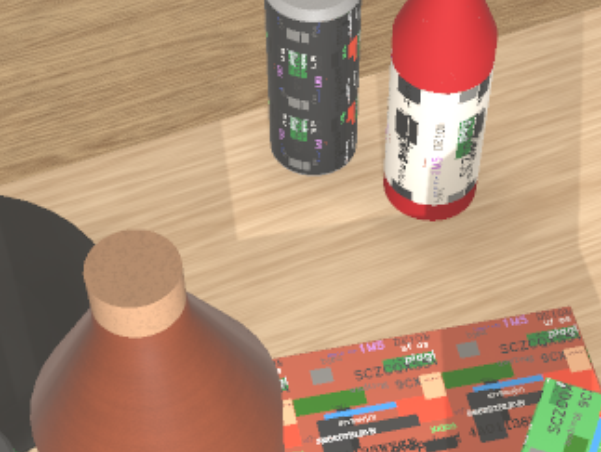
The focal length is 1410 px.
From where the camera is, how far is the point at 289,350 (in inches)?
30.99

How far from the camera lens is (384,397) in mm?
694

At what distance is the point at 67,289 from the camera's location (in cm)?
80.1

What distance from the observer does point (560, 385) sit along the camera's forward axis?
0.562 m

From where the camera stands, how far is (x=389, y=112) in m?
0.802

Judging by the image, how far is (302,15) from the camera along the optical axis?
76.2cm

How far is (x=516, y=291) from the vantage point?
31.93 inches

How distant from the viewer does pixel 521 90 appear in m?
0.910
